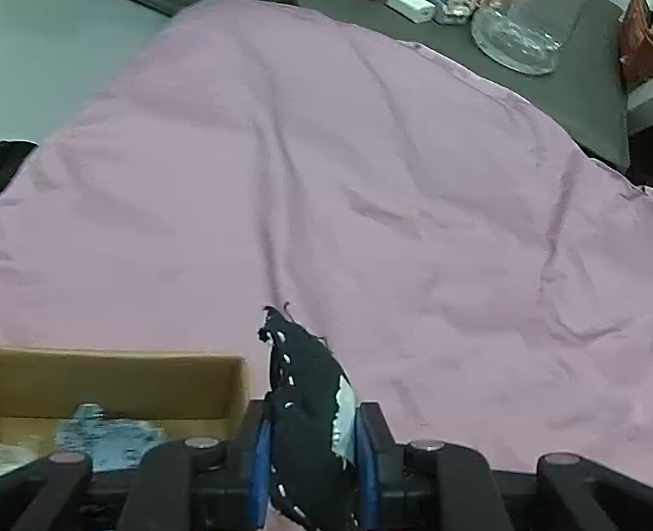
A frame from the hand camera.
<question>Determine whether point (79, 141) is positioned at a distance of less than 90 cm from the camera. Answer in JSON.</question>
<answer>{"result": true}</answer>
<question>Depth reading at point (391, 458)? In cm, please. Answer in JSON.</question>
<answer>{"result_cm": 10.9}</answer>
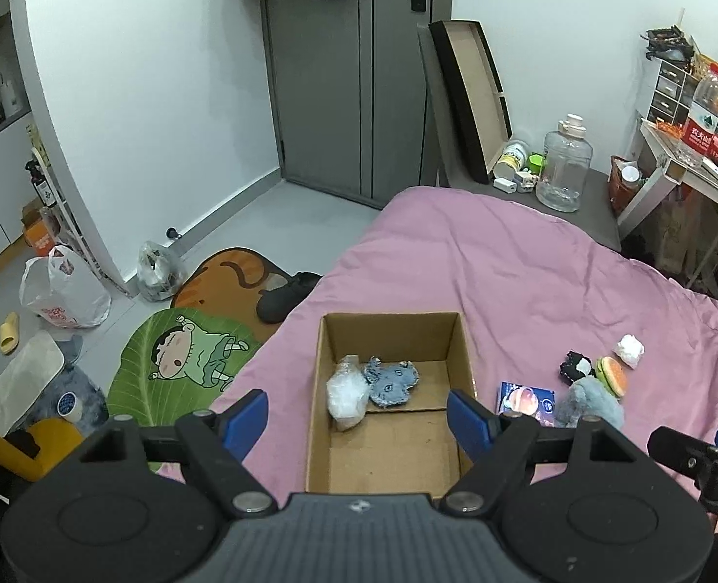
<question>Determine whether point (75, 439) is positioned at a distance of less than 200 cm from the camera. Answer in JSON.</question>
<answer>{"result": true}</answer>
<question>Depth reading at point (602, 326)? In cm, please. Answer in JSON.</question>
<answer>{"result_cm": 48.0}</answer>
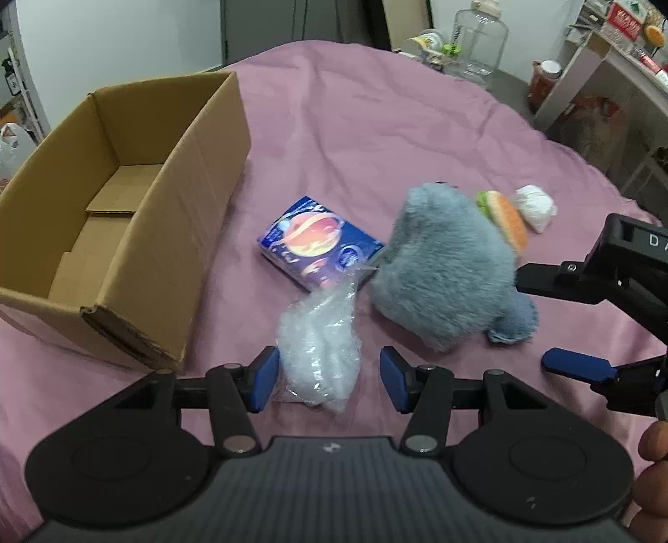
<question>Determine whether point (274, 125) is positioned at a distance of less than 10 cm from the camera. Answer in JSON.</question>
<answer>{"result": false}</answer>
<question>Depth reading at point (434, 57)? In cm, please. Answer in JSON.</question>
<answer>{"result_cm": 54.8}</answer>
